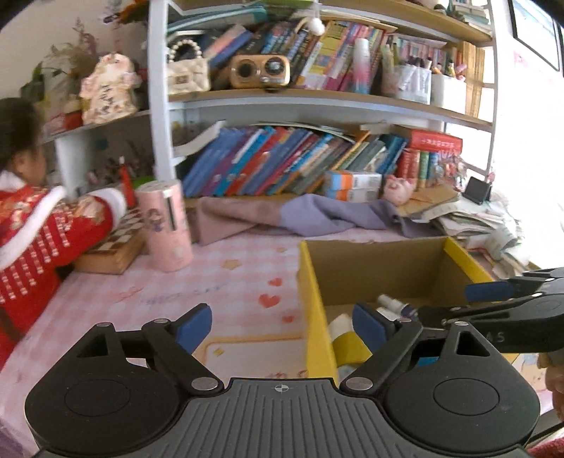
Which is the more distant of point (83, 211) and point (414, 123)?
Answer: Point (414, 123)
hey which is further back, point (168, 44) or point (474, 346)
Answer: Point (168, 44)
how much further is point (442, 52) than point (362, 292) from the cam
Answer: 14.5 cm
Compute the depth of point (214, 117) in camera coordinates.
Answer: 78.0 cm
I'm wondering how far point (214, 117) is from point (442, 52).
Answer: 77.3 cm
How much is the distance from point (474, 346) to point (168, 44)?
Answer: 71.5 cm
